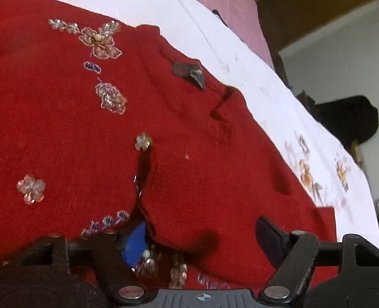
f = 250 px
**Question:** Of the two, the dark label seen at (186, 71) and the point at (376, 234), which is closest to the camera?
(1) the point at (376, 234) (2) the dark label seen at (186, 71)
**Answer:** 2

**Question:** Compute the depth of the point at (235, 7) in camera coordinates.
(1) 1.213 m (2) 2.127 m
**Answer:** 1

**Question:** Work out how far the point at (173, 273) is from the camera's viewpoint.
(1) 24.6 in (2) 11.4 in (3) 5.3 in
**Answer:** 3

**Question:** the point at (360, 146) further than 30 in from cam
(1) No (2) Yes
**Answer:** 2

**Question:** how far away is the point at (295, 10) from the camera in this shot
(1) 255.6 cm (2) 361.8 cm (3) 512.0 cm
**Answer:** 1

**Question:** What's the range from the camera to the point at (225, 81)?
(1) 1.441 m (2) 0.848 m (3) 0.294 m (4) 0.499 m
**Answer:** 3

